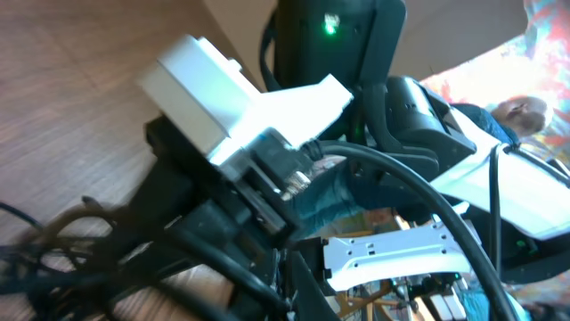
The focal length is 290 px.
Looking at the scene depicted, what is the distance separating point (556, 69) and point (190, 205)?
2474 millimetres

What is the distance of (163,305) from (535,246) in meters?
0.43

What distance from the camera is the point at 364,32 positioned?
0.16 m

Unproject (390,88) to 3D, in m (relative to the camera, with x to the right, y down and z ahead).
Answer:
(0.077, -0.054, 0.213)

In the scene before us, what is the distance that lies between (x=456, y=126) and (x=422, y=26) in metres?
0.60

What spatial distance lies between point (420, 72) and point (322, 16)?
0.72 meters

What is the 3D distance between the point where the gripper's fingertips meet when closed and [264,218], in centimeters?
5.1

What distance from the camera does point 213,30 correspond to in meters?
0.74

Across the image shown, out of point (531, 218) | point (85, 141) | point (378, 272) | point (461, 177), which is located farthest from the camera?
point (378, 272)

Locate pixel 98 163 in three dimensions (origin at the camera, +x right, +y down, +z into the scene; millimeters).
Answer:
(-232, 3, 354)

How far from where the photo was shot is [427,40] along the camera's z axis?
714mm

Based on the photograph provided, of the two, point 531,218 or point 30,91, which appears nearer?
point 531,218

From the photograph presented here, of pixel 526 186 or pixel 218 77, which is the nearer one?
pixel 218 77

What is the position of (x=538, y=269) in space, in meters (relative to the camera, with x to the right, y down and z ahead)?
(0.270, 0.116, 0.306)

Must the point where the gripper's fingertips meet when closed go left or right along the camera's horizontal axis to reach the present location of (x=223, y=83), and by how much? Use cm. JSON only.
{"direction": "left", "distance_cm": 1.9}

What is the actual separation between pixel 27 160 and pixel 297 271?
347 mm

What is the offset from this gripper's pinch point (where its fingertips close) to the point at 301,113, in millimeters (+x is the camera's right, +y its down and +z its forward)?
(6, -50, 5)

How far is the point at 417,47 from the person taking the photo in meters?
0.72

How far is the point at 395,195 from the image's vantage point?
22.0 centimetres

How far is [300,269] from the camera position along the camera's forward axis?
77 mm

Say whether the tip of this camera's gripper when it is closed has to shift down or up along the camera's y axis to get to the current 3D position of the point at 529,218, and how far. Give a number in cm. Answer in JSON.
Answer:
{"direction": "down", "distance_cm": 2.0}

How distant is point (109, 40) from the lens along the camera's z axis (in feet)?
1.45

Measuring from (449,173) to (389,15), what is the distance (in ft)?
0.43

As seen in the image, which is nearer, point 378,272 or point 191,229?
point 191,229

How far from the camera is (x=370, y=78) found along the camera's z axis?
0.600 ft

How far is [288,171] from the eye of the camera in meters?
0.10

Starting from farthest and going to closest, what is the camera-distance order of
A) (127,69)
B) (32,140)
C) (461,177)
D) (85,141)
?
(127,69)
(85,141)
(32,140)
(461,177)
